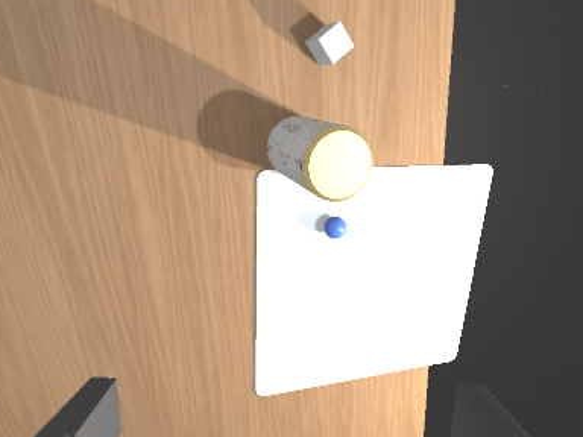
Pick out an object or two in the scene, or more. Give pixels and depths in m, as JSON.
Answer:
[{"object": "block", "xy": [330, 43], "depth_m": 0.439}, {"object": "can", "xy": [321, 157], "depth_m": 0.375}, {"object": "ball", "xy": [334, 228], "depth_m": 0.509}]

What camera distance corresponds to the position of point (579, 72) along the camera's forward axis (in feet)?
4.58

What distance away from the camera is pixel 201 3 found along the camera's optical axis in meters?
0.43

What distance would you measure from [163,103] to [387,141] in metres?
0.26

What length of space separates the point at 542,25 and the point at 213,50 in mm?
1236

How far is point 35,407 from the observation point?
1.582 ft

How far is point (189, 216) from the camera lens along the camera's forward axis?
47.9cm

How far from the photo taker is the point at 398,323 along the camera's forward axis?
613 millimetres

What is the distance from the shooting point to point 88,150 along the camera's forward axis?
43.1 centimetres

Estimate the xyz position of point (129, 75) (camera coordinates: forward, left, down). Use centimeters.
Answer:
(42.6, 15.2, -13.3)

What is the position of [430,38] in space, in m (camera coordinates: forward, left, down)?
(0.512, -0.156, -0.200)

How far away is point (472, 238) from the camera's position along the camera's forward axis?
24.09 inches

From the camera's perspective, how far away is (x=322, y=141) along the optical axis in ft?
1.22
